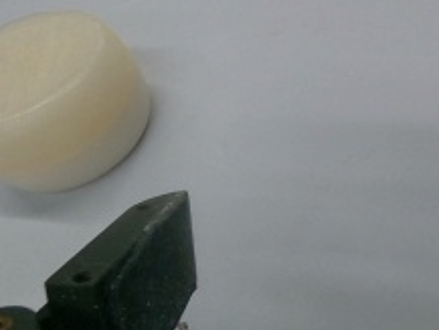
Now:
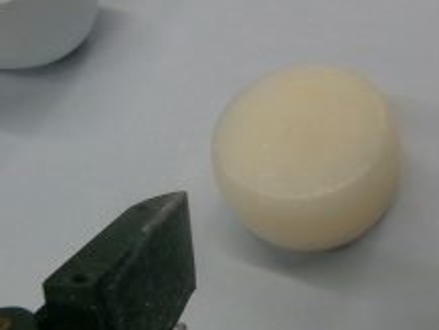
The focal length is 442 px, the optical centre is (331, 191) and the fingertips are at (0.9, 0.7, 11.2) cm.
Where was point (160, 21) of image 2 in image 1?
out of view
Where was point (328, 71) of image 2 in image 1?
[58, 15]
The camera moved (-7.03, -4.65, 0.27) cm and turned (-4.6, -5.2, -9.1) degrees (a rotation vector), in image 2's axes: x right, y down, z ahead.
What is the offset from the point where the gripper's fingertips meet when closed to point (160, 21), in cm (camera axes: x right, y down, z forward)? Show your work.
In image 1: out of view, so can't triangulate
Depth ≈ 24.9 cm
Right of the camera = (x − centre x) × depth ÷ focal length = (160 − 331) × 24.9 ÷ 442 = -9.6 cm
Down from the camera = (y − centre y) × depth ÷ focal length = (21 − 191) × 24.9 ÷ 442 = -9.6 cm
Offset = (right, down, depth) − fingertips = (-9.6, -9.6, 24.9) − (0.9, 0.7, 11.2) = (-10.5, -10.3, 13.7) cm
Is that point where the fingertips would close? no
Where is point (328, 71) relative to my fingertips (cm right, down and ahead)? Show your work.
In image 1: (58, 15)
Lens distortion: small
Without the rotation = (58, 15) rotated by (4.6, 5.2, 9.1) degrees = (134, -56)
Disparity in x = 134 − 328 = -194 px
Pixels from centre = 134 − 331 = -197 px
Depth = (focal length × move right − pixels from centre × move ahead) ÷ disparity = (442 × (-7.03) − (-197) × 0.27) ÷ (-194) = (-3107.26 − (-53.19)) ÷ (-194) = -3054.07 ÷ (-194) = 15.7 cm
Right of the camera = (x − centre x) × depth ÷ focal length = (328 − 331) × 15.7 ÷ 442 = -0.1 cm
Down from the camera = (y − centre y) × depth ÷ focal length = (71 − 191) × 15.7 ÷ 442 = -4.3 cm
Offset = (right, down, depth) − fingertips = (-0.1, -4.3, 15.7) − (0.9, 0.7, 11.2) = (-1.0, -5.0, 4.5) cm
Is that point where the fingertips would close? no
